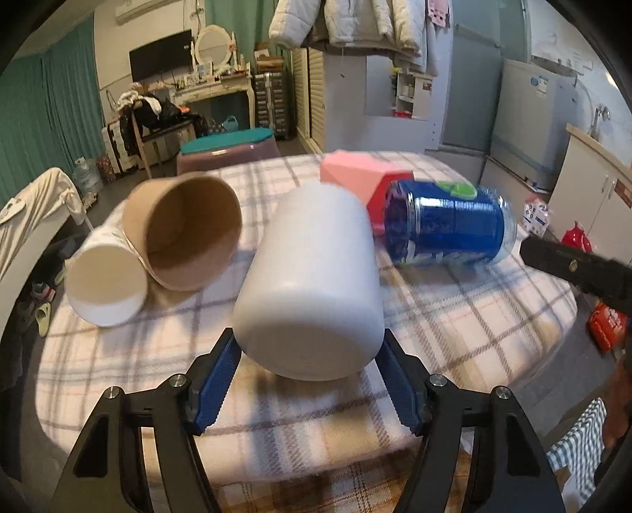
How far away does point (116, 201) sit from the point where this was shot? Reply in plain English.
It's 149.4 cm away.
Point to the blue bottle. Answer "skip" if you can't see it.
(446, 229)
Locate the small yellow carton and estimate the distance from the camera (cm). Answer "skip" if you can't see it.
skip
